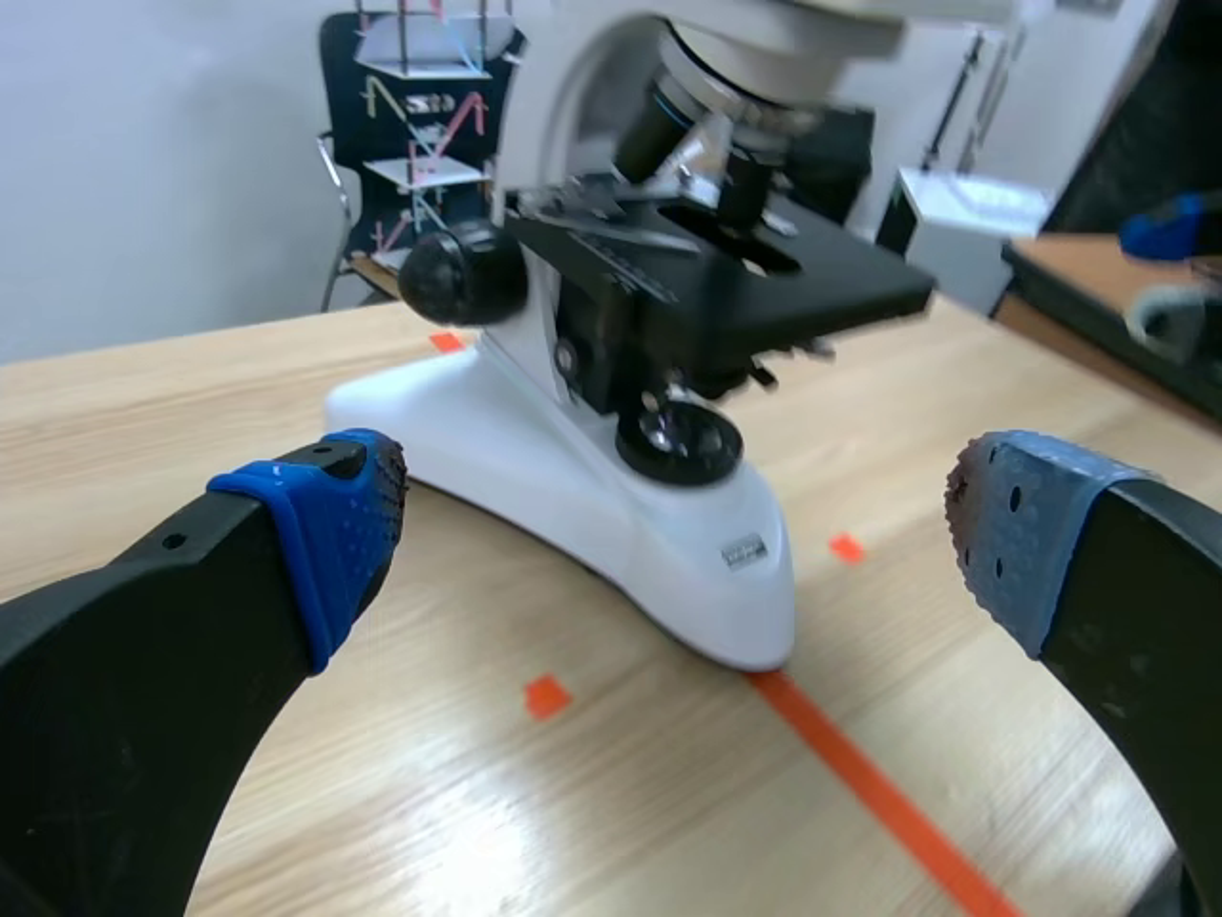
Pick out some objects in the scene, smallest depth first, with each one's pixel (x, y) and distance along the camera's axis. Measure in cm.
white microscope: [636, 264]; 28.2 cm
orange tape strip: [957, 877]; 30.3 cm
orange tape square: [547, 698]; 34.3 cm
orange tape square: [844, 545]; 46.0 cm
black folding chair: [371, 111]; 123.8 cm
white box: [955, 228]; 196.9 cm

